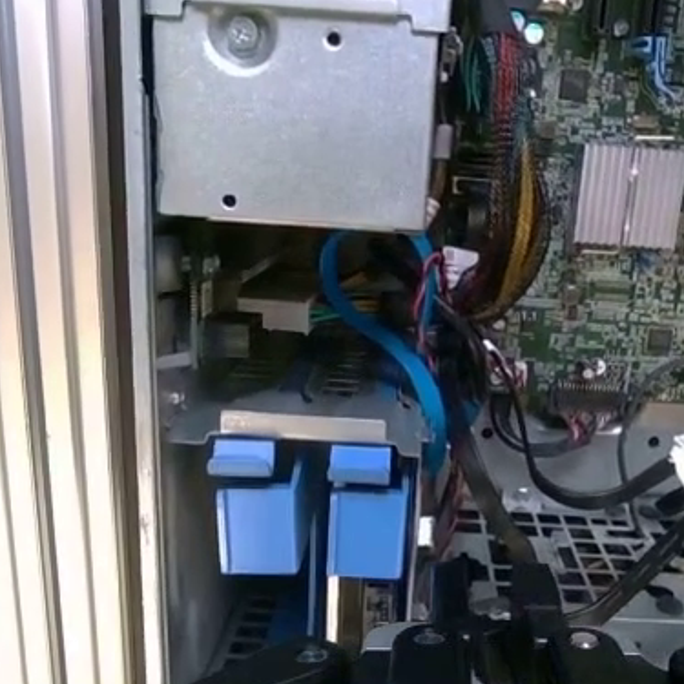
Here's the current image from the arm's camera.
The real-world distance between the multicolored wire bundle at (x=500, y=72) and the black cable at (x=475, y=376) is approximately 99 millimeters.
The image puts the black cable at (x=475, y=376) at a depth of 251 millimeters.
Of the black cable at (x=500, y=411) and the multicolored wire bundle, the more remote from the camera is the black cable.
